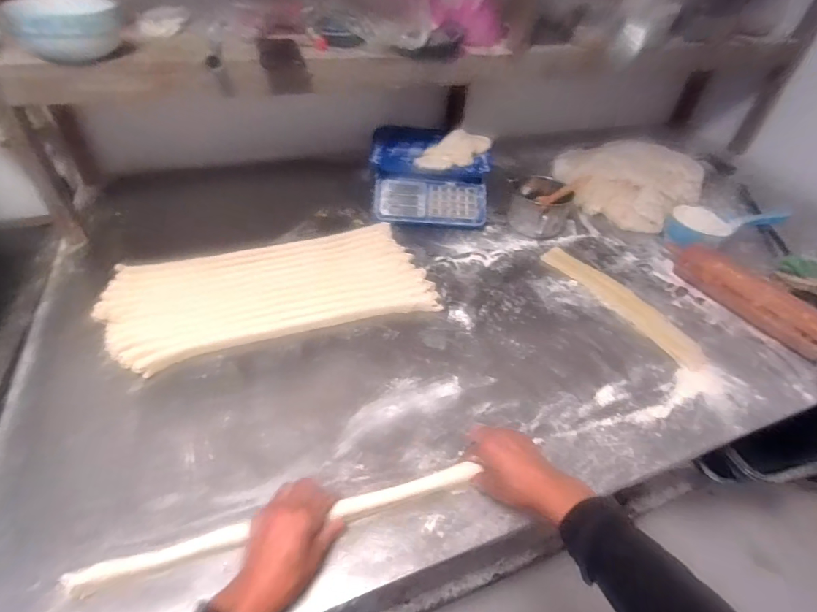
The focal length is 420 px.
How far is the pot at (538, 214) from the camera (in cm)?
99.0
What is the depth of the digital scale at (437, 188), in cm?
106.2
